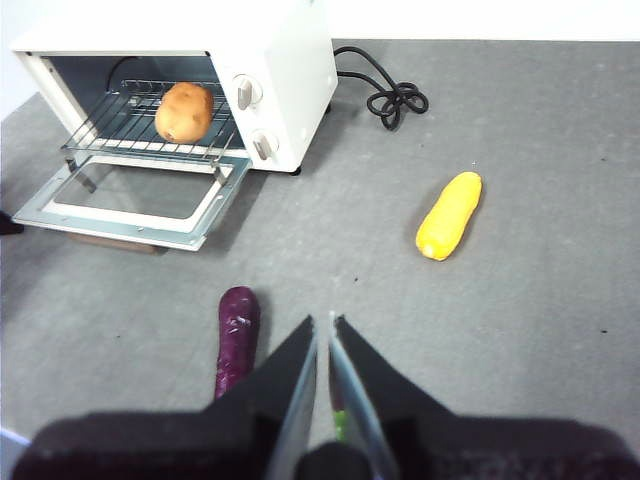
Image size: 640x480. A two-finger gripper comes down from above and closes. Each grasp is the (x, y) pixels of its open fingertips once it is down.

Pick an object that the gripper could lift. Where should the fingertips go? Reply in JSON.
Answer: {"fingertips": [[409, 220], [487, 230]]}

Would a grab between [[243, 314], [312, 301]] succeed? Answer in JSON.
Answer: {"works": false, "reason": "finger_hits_object"}

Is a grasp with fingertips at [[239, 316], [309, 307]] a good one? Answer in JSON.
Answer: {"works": false, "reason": "finger_hits_object"}

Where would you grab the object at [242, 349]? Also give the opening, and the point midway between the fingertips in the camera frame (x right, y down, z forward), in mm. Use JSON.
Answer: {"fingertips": [[215, 347], [268, 337]], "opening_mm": 56, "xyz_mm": [-90, 109, 472]}

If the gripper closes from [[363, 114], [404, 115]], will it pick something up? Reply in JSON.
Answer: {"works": true}

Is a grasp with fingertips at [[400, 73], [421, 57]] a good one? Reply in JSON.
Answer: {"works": false, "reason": "misses"}

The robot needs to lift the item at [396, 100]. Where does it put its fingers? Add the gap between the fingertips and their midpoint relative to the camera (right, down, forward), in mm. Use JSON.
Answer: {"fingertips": [[369, 90], [392, 74]], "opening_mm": 49, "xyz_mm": [79, -232, 670]}

